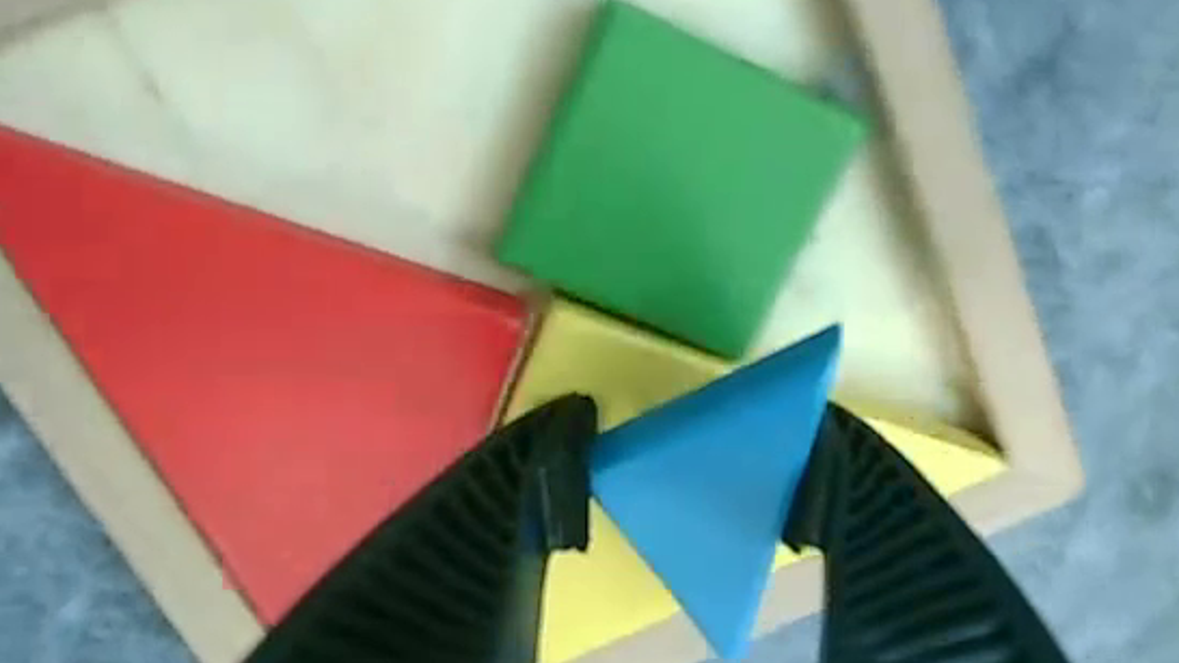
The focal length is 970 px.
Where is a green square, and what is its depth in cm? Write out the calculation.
Location: (683, 173)
Edge pixels: (616, 312), (737, 59)
Span in the image = √((737 − 616)² + (312 − 59)²) = 280 px
True span ≈ 3.4 cm
Distance from the camera = focal length × true span ÷ span in the image = 970 × 3.4 ÷ 280 = 11.8 cm
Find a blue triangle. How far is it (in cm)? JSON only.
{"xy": [698, 476], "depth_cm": 10.6}
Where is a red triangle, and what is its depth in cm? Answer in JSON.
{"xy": [290, 368], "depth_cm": 11.7}
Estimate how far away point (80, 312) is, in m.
0.112
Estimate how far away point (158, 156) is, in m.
0.115
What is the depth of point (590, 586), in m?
0.133
